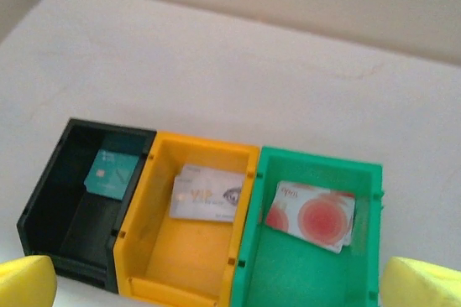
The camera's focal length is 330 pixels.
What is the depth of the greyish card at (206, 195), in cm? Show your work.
Actual size ≈ 6.7 cm
Endpoints: (202, 219), (211, 167)
Size in the image = √((211 − 202)² + (219 − 167)²) = 53 px
Distance = focal length × actual size / size in the image = 330 × 6.7 / 53 = 41.7 cm
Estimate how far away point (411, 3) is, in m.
0.416
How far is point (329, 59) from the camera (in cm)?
48.4
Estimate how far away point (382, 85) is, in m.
0.451
